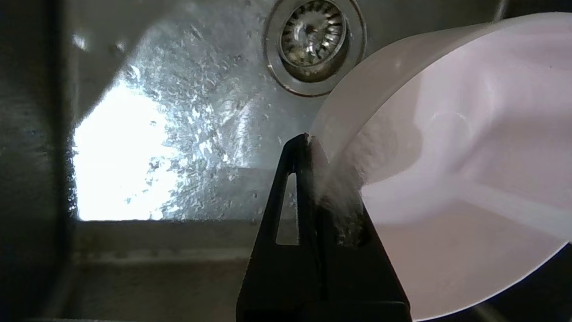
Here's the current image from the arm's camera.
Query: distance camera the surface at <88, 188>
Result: 13.2 inches
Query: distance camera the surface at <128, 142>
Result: 13.2 inches
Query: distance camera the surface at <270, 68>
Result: 14.0 inches
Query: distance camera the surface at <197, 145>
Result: 14.1 inches
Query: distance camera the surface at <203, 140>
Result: 14.2 inches
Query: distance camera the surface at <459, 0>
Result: 15.4 inches
